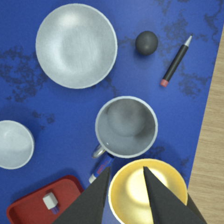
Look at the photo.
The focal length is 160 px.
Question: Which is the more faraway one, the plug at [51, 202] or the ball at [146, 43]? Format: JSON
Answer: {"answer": "plug"}

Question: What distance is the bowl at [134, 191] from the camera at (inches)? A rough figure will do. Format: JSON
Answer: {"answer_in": 12}

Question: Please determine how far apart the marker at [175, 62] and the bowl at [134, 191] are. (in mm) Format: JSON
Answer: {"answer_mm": 262}

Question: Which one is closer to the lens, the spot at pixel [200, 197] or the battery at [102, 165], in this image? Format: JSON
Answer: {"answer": "battery at [102, 165]"}

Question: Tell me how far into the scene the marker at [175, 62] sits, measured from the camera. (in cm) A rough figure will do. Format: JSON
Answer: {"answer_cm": 27}

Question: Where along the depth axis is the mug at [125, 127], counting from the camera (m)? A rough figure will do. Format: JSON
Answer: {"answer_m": 0.30}

